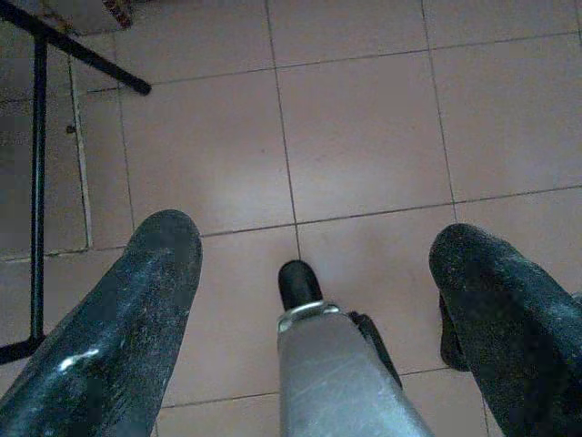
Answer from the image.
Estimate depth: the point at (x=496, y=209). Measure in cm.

That's 67.0 cm.

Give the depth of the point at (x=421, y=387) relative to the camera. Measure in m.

Approximately 0.649 m.

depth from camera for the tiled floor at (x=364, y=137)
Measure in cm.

The depth is 67.2 cm.

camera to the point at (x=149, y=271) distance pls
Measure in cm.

Depth: 6.9 cm.

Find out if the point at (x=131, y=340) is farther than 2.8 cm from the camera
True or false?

True.

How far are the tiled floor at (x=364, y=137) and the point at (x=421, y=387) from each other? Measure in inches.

Roughly 18.0 in in a straight line.

